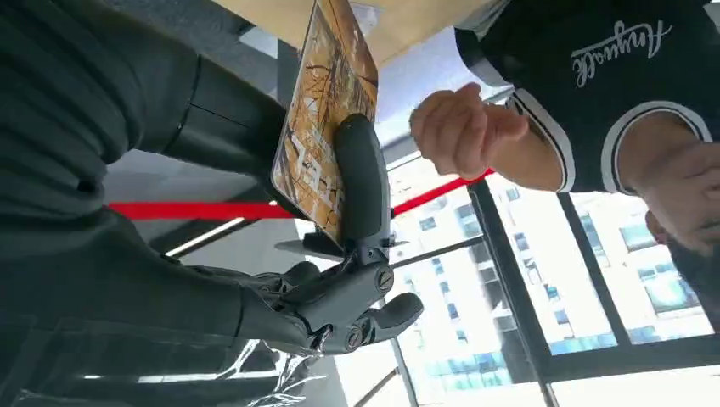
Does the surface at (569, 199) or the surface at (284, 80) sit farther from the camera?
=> surface at (569, 199)
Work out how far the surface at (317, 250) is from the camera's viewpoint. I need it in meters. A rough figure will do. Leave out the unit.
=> 1.3
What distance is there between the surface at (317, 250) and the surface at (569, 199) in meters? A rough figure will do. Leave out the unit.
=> 2.4
